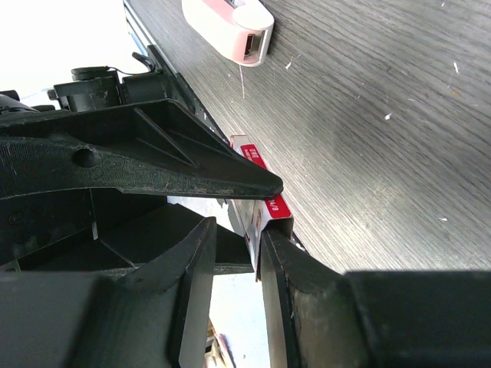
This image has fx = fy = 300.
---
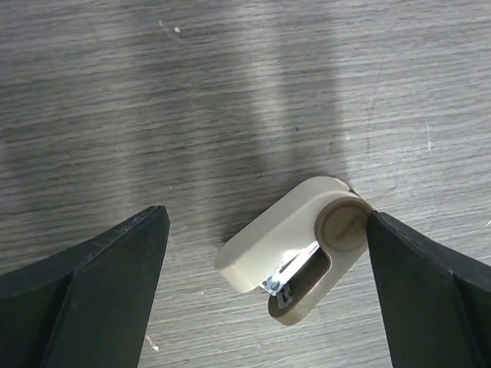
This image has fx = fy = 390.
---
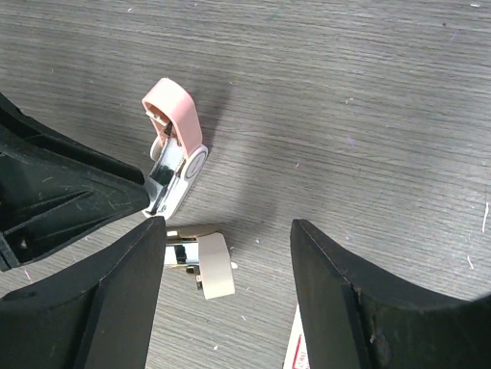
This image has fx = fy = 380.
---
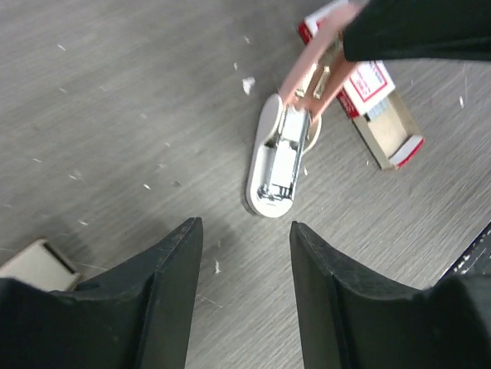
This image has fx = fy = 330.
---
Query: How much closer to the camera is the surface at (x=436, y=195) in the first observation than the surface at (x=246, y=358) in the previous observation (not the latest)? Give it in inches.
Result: 5.5 inches
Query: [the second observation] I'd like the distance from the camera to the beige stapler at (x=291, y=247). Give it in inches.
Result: around 6.0 inches
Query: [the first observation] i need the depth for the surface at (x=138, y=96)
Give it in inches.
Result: around 16.6 inches
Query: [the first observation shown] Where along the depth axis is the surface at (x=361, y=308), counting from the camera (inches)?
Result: around 1.3 inches
